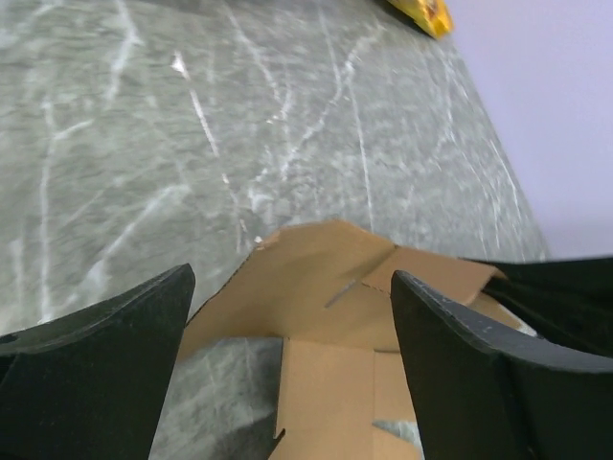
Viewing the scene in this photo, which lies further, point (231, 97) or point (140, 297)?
point (231, 97)

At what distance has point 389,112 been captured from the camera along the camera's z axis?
49.2 centimetres

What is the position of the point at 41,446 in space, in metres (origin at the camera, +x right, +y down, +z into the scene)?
(-0.050, 0.040, 0.070)

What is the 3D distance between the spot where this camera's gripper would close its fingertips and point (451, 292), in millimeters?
86

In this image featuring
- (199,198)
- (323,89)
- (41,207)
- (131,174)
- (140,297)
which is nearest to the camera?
(140,297)

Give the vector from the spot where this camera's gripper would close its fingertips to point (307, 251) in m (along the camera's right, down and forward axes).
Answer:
(0.007, -0.008, 0.051)

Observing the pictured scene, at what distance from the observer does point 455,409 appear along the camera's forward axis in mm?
87

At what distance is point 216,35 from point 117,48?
10.0 centimetres

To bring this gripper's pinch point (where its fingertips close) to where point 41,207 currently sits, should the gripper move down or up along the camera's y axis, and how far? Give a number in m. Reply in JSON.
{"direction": "up", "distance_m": 0.033}

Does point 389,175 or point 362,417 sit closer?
point 362,417

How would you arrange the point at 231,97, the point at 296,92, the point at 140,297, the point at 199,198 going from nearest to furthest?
the point at 140,297 → the point at 199,198 → the point at 231,97 → the point at 296,92

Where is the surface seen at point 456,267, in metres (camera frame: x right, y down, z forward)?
(0.081, 0.019, 0.200)

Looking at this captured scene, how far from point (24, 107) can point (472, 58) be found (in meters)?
0.771

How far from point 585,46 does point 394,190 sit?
18.77 inches

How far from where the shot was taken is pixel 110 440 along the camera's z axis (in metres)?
0.090

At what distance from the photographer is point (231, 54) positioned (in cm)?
35.5

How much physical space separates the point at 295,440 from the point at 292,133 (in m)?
0.267

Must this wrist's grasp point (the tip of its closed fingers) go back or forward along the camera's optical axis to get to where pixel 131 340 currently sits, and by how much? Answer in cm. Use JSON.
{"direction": "back", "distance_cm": 5.0}

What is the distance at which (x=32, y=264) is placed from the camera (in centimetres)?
21.2

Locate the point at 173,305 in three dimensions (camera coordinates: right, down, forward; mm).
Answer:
(-46, 25, 131)

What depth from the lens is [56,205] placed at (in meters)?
0.228

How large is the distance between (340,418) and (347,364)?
4.1 centimetres

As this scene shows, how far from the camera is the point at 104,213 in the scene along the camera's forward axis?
24.3 centimetres

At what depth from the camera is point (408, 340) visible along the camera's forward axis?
4.95 inches

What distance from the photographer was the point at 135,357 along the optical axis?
0.335ft

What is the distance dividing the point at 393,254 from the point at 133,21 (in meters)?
0.276

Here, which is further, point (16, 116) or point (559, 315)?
point (16, 116)
